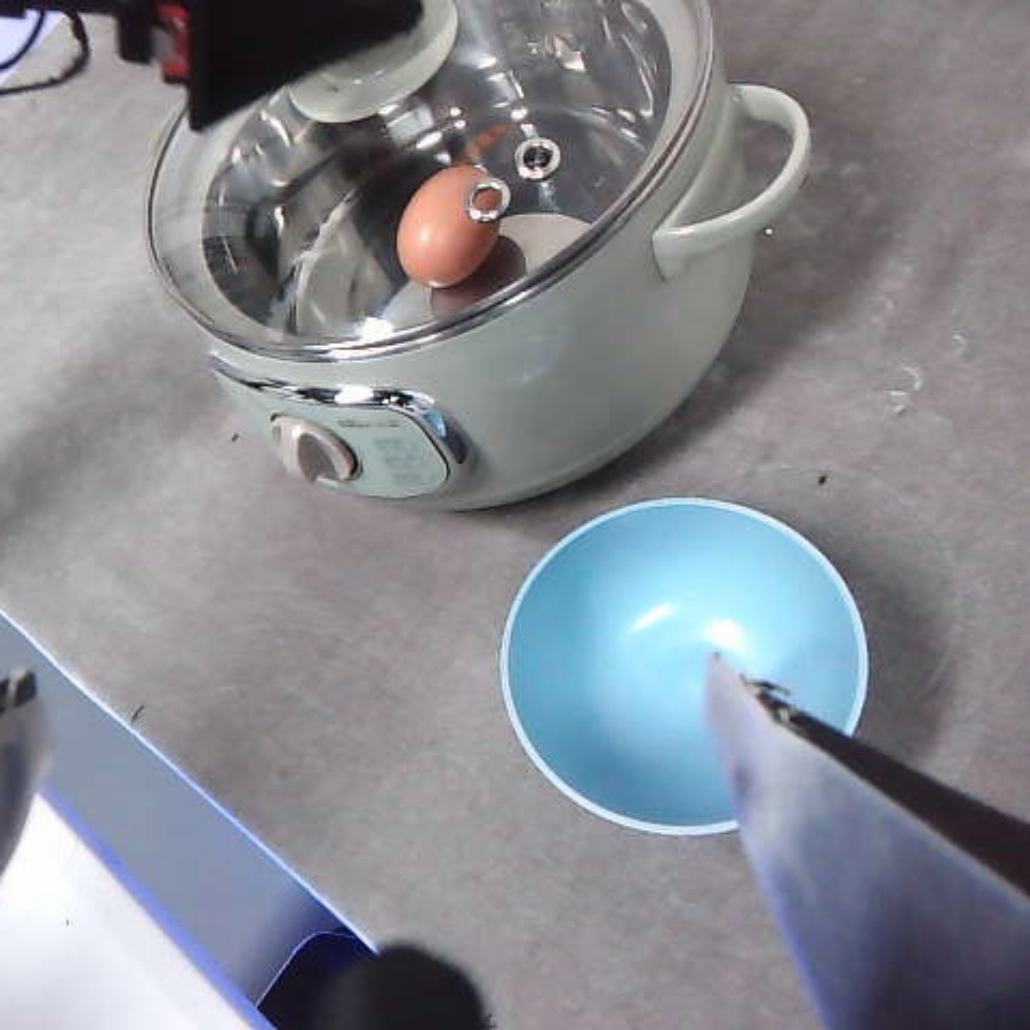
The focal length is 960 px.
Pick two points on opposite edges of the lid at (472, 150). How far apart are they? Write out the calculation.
Actual span ≈ 22.9 cm
Edge pixels: (171, 292), (711, 38)
Span in the image = √((711 - 171)² + (292 - 38)²) = 597 px
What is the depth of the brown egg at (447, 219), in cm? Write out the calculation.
Actual span ≈ 5.2 cm
Edge pixels: (447, 168), (447, 286)
Span in the image = 286 - 168 = 118 px
Distance = focal length × actual span / span in the image = 960 × 5.2 / 118 = 42.3 cm
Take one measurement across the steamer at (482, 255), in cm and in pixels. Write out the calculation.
Actual span ≈ 26.0 cm
Edge pixels: (149, 255), (754, 255)
Span in the image = 754 - 149 = 605 px
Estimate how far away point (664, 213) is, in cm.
33.7
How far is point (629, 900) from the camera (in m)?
0.351
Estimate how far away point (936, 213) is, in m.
0.435
